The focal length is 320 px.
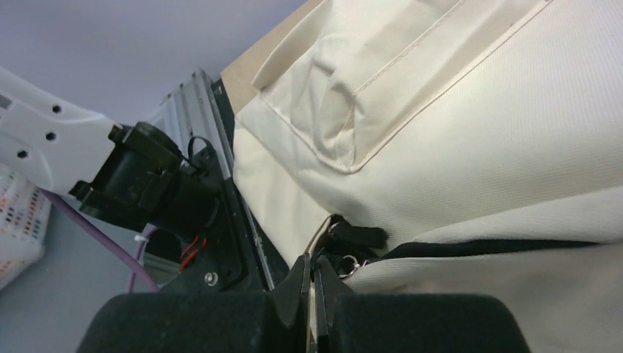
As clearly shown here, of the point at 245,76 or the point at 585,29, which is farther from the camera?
the point at 245,76

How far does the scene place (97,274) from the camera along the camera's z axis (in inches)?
16.67

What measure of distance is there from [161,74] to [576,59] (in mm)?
553

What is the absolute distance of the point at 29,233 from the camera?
50.2cm

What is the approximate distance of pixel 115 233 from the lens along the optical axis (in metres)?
0.446

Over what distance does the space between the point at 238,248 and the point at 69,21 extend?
0.405 metres

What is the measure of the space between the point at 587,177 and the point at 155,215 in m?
0.315

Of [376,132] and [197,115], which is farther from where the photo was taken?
[197,115]

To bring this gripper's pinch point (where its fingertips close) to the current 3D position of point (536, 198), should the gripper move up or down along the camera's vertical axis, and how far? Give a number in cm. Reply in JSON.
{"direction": "up", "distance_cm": 2.8}

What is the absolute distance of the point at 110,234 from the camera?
0.450m

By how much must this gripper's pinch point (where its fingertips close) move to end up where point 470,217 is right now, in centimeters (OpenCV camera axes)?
(7.5, -1.9, 0.4)

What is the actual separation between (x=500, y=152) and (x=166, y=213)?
0.285 metres

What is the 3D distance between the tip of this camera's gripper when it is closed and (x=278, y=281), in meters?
0.160

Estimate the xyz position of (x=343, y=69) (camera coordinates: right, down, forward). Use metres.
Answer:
(0.016, -0.066, 0.188)

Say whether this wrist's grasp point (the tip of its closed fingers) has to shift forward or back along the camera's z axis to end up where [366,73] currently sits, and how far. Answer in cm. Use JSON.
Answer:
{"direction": "forward", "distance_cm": 3.8}

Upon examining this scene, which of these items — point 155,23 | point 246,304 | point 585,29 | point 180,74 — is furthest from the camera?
point 180,74

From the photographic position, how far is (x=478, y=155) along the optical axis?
0.152 metres

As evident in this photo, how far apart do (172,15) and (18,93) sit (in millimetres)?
340

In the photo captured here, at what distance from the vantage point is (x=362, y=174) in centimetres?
18.8

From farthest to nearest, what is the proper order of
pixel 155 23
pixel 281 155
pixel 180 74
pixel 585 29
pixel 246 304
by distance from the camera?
1. pixel 180 74
2. pixel 155 23
3. pixel 281 155
4. pixel 585 29
5. pixel 246 304

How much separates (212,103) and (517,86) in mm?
434

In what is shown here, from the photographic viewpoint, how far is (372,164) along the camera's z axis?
0.186m

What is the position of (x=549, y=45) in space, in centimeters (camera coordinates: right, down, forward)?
(12.1, -7.0, 16.3)

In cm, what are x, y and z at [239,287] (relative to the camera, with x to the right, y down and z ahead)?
(-7.4, 10.2, 30.3)

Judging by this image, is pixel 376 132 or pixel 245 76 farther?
pixel 245 76

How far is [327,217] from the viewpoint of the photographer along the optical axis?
0.707 feet

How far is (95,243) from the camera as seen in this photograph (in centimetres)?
46.1
